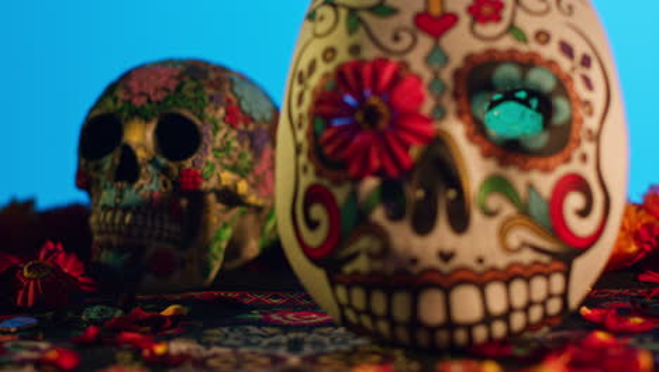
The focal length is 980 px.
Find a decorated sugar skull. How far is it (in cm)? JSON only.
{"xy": [178, 174], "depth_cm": 53.3}
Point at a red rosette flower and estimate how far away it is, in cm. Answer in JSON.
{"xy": [373, 117], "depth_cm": 37.4}
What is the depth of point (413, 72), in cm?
37.8
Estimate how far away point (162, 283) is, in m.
0.54
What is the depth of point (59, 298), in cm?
51.2
